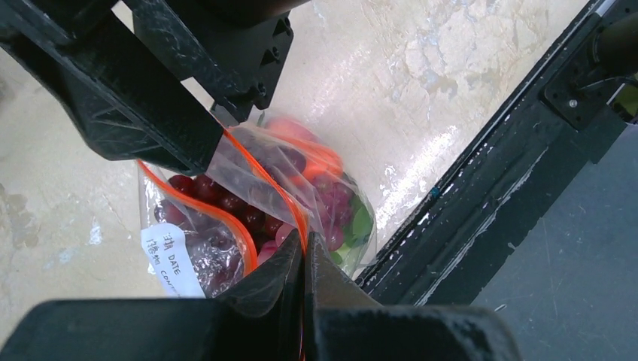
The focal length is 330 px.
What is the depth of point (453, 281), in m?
0.38
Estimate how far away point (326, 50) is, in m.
0.37
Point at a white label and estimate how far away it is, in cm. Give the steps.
Position in the image: (162, 236)
Edges: (154, 269), (189, 257)
Size in pixels = sqrt((189 - 154)**2 + (269 - 257)**2) = 37 px
Real size ~ 2.4 cm
Distance = focal length * real size / size in pixels = 330 * 2.4 / 37 = 21.4 cm
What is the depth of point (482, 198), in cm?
38.3
